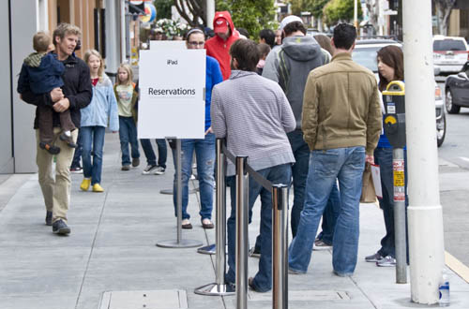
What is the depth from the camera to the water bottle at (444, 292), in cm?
879.3
